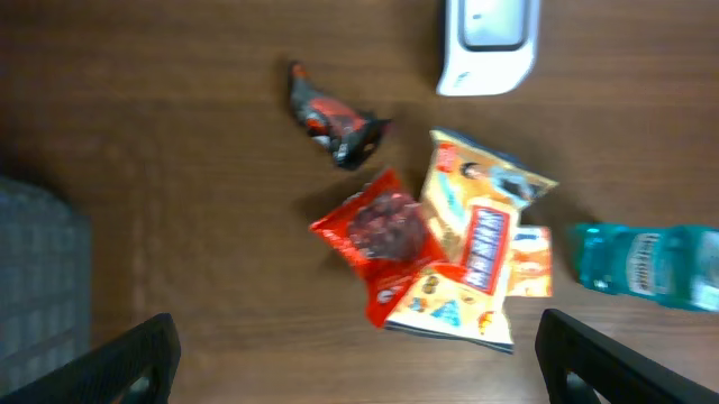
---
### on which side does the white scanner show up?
right

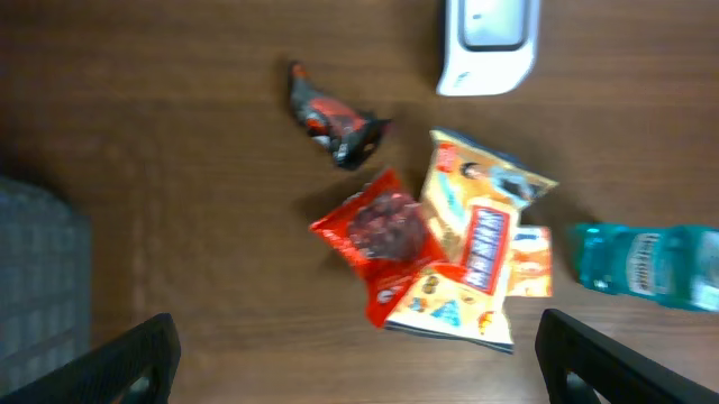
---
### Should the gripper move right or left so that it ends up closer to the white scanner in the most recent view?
right

